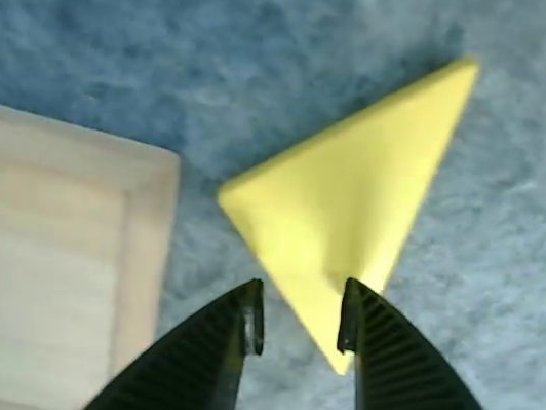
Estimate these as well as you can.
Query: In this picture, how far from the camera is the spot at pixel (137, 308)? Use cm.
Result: Approx. 14.0 cm
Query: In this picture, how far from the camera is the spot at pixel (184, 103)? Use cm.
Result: Approx. 11.7 cm
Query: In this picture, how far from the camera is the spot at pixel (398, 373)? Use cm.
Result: Approx. 8.8 cm
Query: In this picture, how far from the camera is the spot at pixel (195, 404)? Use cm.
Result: Approx. 8.3 cm
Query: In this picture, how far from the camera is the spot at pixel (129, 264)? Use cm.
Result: Approx. 13.3 cm
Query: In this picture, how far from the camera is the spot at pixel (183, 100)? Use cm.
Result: Approx. 11.7 cm
